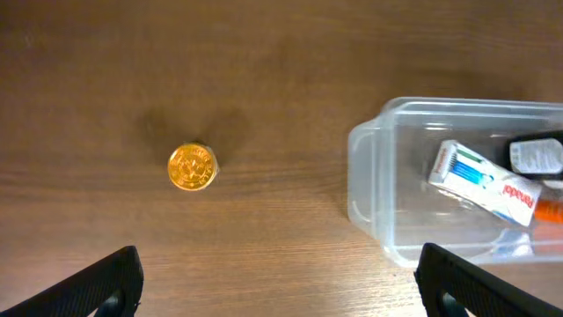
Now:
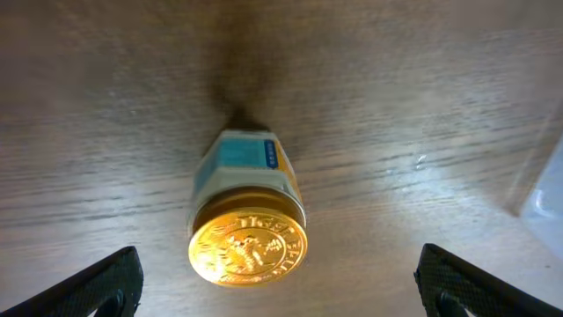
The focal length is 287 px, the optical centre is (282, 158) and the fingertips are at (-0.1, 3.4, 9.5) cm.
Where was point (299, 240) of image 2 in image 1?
[210, 162]
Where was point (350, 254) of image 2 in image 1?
[254, 240]
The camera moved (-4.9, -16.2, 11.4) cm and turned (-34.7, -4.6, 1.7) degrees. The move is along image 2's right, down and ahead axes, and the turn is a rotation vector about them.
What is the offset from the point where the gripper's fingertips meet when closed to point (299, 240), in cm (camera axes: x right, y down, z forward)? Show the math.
In image 1: (210, 162)
Lens distortion: small
Without the rotation = (210, 162) rotated by (34.7, 4.6, -1.7) degrees = (220, -31)
Disparity in y = -31 - 240 = -271 px
Pixels from centre = -31 - 158 = -189 px
Depth = (focal length * move down - pixels from centre * move ahead) / disparity = (287 * (-16.2) - (-189) * 11.4) / (-271) = (-4649.4 - (-2154.6)) / (-271) = -2494.8 / (-271) = 9.2 cm
Right of the camera = (x - centre x) * depth / focal length = (299 - 282) * 9.2 / 287 = 0.5 cm
Down from the camera = (y - centre y) * depth / focal length = (240 - 158) * 9.2 / 287 = 2.6 cm
Offset = (right, down, depth) - fingertips = (0.5, 2.6, 9.2) - (-0.1, 3.4, 9.5) = (0.6, -0.8, -0.3) cm
Would the fingertips close on that exact spot? yes
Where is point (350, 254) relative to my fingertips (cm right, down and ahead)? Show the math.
In image 1: (254, 240)
Lens distortion: small
Without the rotation = (254, 240) rotated by (34.7, 4.6, -1.7) degrees = (277, 61)
Disparity in y = 61 - 254 = -193 px
Pixels from centre = 61 - 158 = -97 px
Depth = (focal length * move down - pixels from centre * move ahead) / disparity = (287 * (-16.2) - (-97) * 11.4) / (-193) = (-4649.4 - (-1105.8)) / (-193) = -3543.6 / (-193) = 18.4 cm
Right of the camera = (x - centre x) * depth / focal length = (350 - 282) * 18.4 / 287 = 4.4 cm
Down from the camera = (y - centre y) * depth / focal length = (254 - 158) * 18.4 / 287 = 6.2 cm
Offset = (right, down, depth) - fingertips = (4.4, 6.2, 18.4) - (-0.1, 3.4, 9.5) = (4.5, 2.8, 8.9) cm
Would the fingertips close on that exact spot? no
